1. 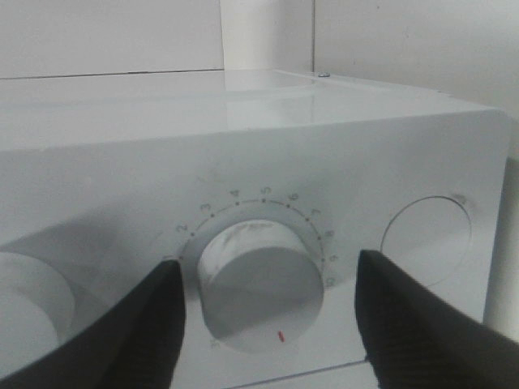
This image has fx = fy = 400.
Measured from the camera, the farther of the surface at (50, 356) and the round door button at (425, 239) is the round door button at (425, 239).
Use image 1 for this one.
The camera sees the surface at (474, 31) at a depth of 6.8 inches.
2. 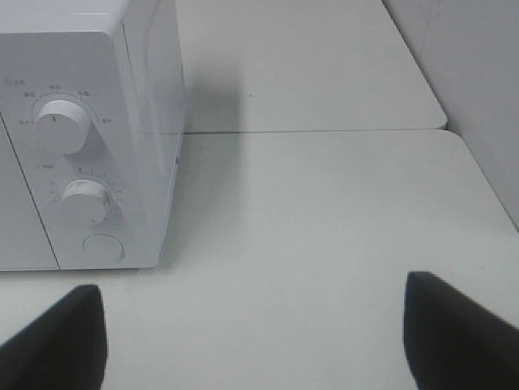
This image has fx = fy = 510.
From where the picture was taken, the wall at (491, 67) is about 22.3 inches away.
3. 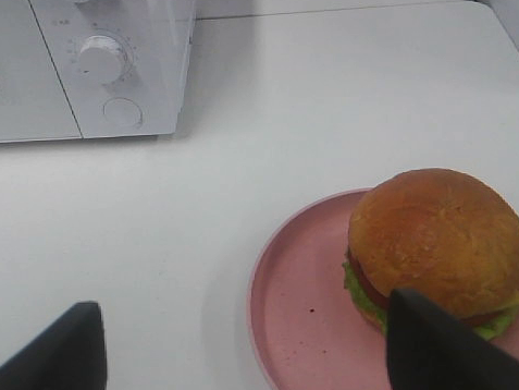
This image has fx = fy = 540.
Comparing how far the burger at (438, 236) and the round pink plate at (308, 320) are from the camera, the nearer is the burger.
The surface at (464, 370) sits 3.4 inches from the camera.
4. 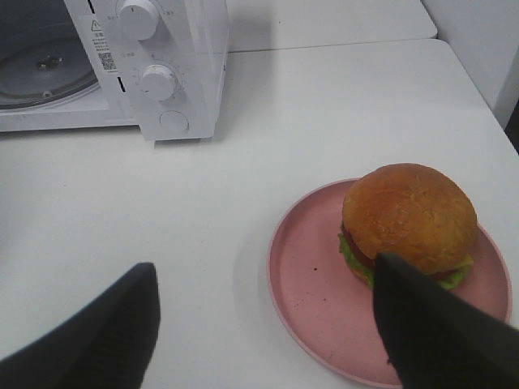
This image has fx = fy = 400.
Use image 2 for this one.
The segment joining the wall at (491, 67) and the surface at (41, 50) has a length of 18.3 inches.
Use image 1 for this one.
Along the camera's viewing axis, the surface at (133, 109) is 6.1 inches out.
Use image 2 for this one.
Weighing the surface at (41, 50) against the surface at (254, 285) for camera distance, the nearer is the surface at (41, 50).
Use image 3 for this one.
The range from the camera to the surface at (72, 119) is 19.7 inches.
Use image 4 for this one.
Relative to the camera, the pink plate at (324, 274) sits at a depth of 15.4 inches.
